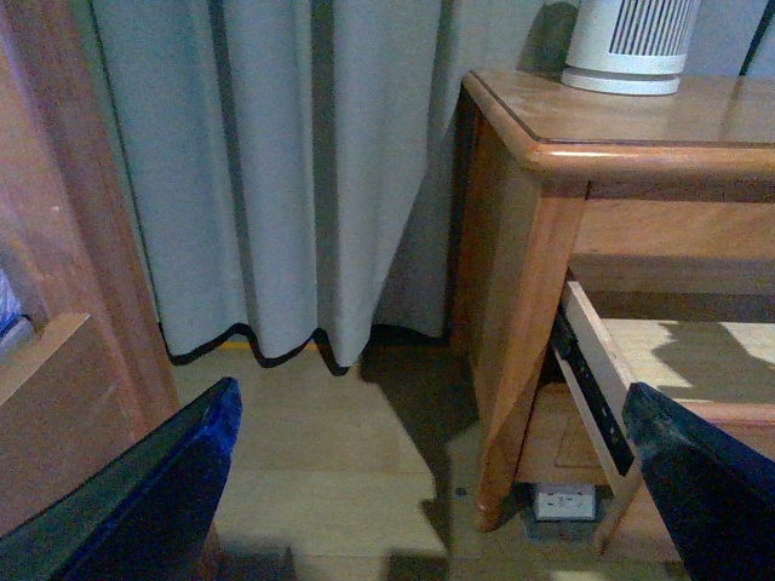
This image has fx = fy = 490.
Relative to the gripper, is the drawer @ column 715, row 366 on the left?
Answer: Nope.
how far ahead along the gripper direction is the drawer @ column 715, row 366
Answer: 0.236 m.
